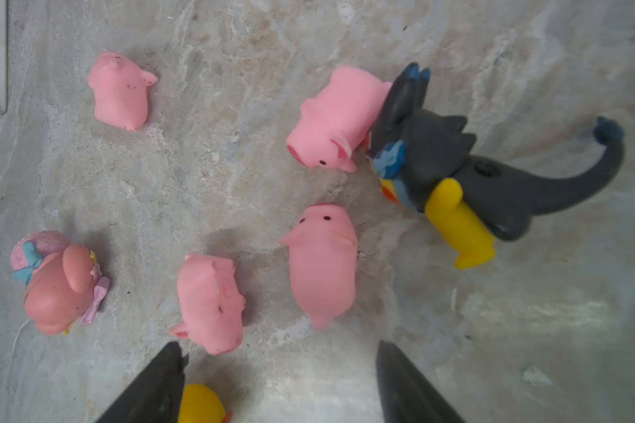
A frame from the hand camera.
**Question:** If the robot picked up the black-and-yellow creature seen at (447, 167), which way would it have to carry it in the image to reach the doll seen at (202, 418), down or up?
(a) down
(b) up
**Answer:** a

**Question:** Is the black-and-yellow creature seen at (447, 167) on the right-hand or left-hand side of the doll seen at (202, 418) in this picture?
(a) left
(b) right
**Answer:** b

